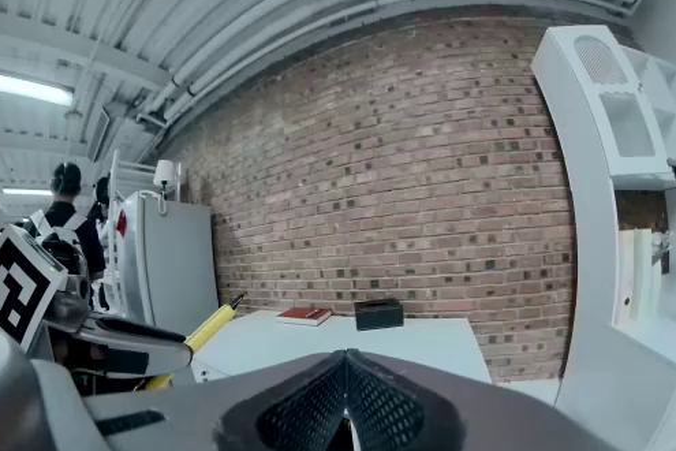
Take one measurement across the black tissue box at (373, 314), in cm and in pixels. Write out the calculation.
Physical size ≈ 19.7 cm
Endpoints: (355, 317), (402, 311)
Apparent size = √((402 − 355)² + (317 − 311)²) = 47 px
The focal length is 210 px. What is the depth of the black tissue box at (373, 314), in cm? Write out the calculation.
Depth = focal length × physical size ÷ apparent size = 210 × 19.7 ÷ 47 = 88.0 cm
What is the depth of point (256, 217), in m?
1.232
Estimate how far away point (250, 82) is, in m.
1.262
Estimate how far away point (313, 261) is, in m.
1.091
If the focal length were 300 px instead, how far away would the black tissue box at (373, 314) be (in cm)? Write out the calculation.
Depth = focal length × physical size ÷ apparent size = 300 × 19.7 ÷ 47 = 125.7 cm
